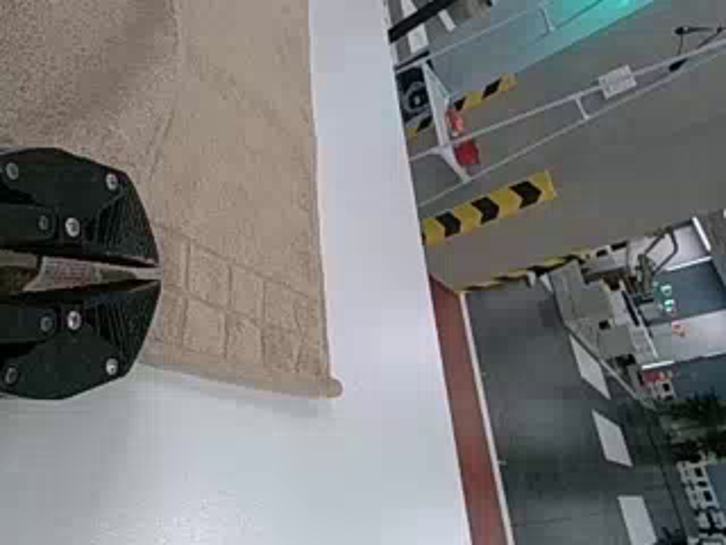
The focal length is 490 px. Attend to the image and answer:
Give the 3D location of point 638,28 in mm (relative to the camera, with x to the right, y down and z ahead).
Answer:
(1197, -1066, 2228)

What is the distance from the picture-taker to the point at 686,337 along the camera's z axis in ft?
39.651

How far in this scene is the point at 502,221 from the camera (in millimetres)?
2423

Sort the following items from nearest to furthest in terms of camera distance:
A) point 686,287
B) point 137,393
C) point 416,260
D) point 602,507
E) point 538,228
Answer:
point 137,393 < point 416,260 < point 538,228 < point 602,507 < point 686,287

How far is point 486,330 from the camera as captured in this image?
352.4cm

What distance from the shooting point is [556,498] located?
3.655 meters

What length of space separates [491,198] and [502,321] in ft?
6.114

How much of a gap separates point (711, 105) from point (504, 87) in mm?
881

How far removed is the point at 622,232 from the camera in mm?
2622

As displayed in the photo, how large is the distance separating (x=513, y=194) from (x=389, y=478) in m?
2.092

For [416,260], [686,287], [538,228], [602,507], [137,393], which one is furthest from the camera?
[686,287]

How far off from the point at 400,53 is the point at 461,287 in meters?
2.287

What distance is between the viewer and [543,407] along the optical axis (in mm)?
4199

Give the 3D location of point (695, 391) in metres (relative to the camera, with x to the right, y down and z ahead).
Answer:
(8.403, 3.031, 13.111)

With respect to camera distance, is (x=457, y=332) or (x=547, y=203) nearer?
(x=547, y=203)

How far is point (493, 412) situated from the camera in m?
3.081

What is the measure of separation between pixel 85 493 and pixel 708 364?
15.845 meters

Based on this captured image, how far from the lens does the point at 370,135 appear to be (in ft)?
1.811

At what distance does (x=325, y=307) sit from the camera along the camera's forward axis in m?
0.355

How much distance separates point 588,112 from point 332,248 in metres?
2.191

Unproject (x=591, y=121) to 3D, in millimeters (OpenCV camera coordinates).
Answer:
(969, -646, 2173)

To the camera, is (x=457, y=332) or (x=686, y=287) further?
(x=686, y=287)

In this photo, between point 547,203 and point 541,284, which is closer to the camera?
point 547,203
